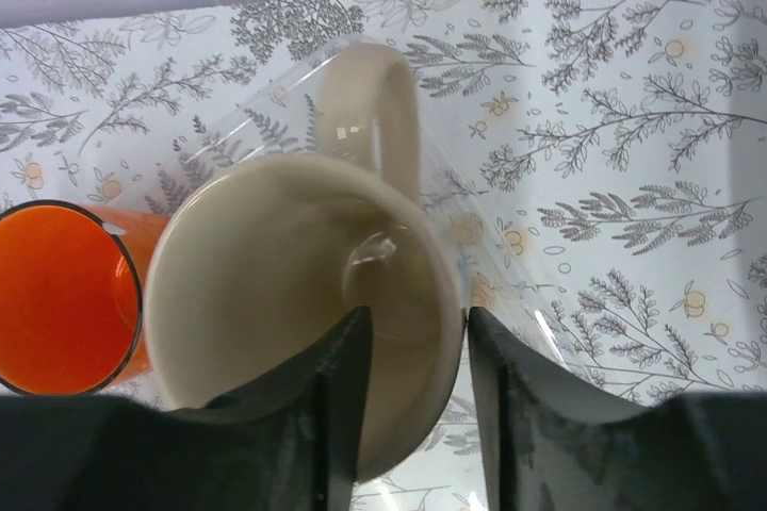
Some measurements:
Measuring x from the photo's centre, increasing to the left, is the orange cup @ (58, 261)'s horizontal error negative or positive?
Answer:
Positive
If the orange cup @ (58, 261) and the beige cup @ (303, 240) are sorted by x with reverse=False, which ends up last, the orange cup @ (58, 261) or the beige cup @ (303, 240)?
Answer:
The beige cup
